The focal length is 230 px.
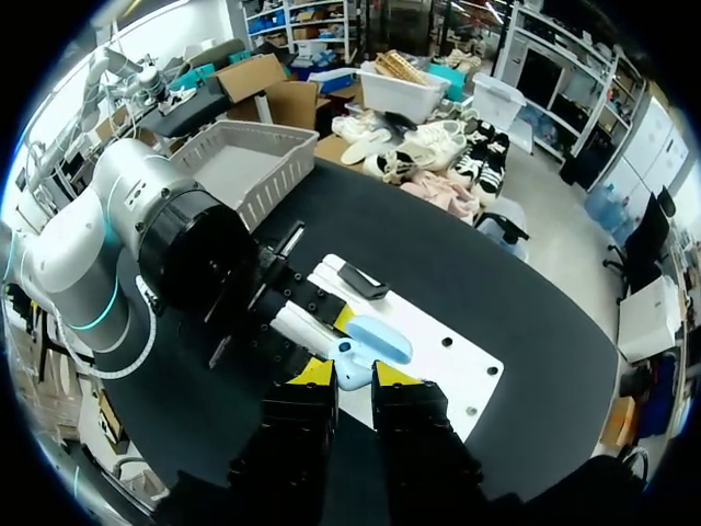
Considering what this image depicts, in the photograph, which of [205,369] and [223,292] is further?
[205,369]

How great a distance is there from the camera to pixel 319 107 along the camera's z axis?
1.328 metres

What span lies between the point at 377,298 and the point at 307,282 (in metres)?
0.127

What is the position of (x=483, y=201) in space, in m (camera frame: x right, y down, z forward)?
(0.435, -0.252, 0.672)

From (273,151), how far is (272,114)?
1170 mm

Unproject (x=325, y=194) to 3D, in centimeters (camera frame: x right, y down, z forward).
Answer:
(-5.3, -14.4, 39.3)

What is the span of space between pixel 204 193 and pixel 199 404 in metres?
0.300

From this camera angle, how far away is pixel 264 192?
0.331 m

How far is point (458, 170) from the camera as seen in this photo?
0.705 metres

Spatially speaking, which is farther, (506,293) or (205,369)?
(506,293)

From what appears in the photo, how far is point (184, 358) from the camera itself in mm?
265

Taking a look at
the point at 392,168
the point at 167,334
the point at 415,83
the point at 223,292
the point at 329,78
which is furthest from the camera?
the point at 329,78

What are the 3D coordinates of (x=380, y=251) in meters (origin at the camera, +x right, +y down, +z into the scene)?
(0.037, -0.035, 0.340)

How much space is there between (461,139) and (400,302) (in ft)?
2.750

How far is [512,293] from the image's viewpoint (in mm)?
309

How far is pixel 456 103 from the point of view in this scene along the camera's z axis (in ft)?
2.825

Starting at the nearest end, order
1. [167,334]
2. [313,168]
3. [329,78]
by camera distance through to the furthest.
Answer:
[167,334] < [313,168] < [329,78]

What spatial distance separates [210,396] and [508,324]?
445 millimetres

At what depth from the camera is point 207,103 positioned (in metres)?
0.735

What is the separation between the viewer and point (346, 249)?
13.47 inches

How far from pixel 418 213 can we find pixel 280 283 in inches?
11.37

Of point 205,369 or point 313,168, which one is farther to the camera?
point 313,168

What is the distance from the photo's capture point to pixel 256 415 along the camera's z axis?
239mm
